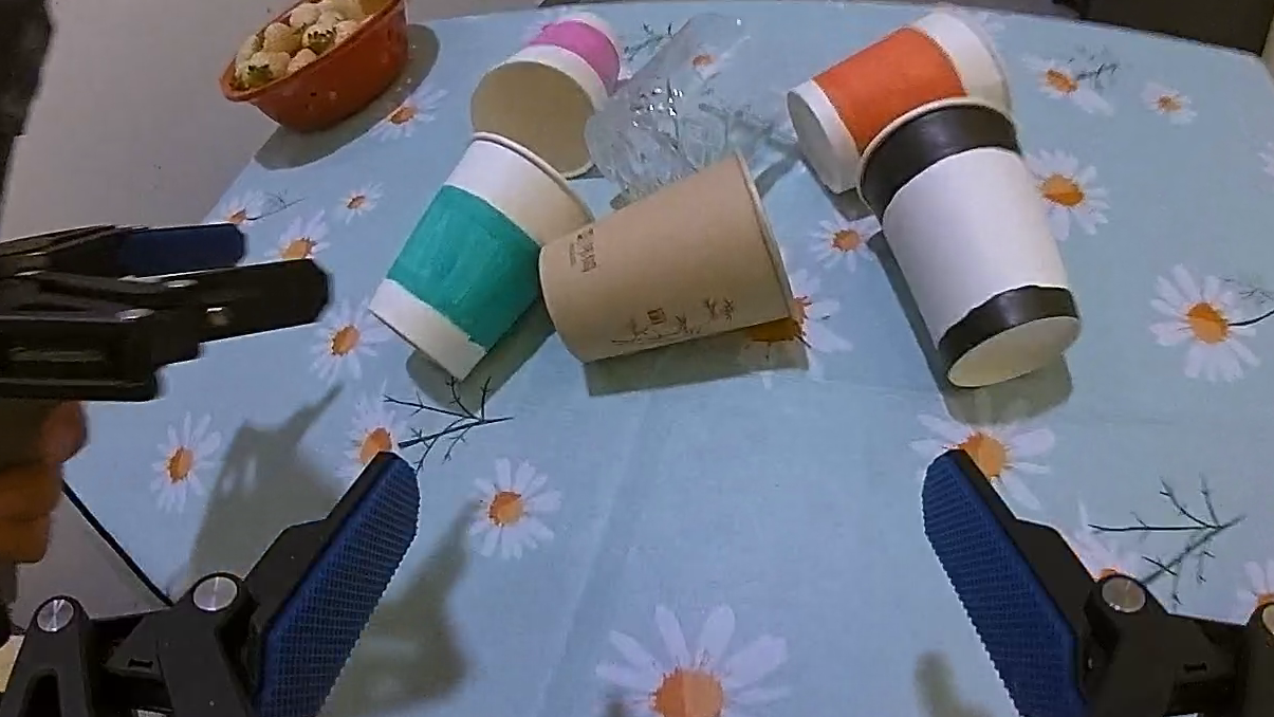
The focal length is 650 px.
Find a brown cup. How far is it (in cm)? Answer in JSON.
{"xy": [675, 264], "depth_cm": 23.2}
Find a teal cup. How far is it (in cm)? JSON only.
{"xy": [474, 270], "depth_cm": 25.6}
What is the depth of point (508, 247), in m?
0.26
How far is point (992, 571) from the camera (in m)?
0.08
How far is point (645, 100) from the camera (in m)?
0.28
